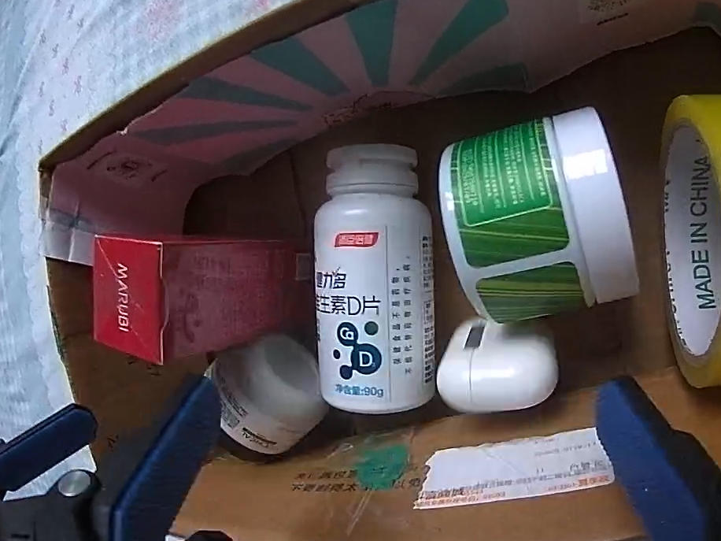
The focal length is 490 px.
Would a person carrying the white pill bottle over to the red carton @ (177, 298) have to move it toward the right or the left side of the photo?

left

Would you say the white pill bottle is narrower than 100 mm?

yes

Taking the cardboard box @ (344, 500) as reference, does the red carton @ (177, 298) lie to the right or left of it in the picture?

left

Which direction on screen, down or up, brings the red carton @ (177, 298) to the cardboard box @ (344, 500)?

down

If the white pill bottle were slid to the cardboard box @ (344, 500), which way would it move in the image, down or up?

down

